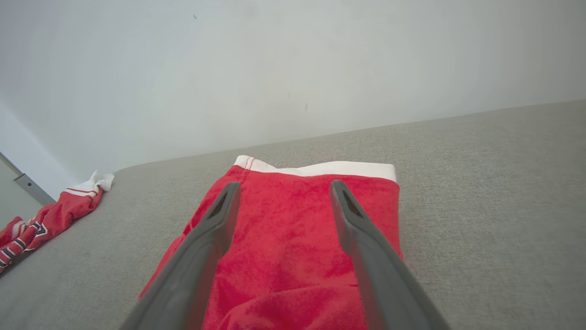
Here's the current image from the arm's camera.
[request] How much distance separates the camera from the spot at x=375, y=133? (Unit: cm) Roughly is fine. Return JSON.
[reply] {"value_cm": 33}
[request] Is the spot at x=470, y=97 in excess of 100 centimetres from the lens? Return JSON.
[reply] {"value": false}
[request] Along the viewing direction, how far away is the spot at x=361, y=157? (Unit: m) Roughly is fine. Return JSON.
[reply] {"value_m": 0.28}
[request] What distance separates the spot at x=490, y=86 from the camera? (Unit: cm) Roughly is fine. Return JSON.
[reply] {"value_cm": 40}
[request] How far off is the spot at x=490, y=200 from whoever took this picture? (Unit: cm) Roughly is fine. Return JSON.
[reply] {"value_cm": 18}
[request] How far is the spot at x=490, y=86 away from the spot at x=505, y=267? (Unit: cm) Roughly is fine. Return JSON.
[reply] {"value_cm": 43}
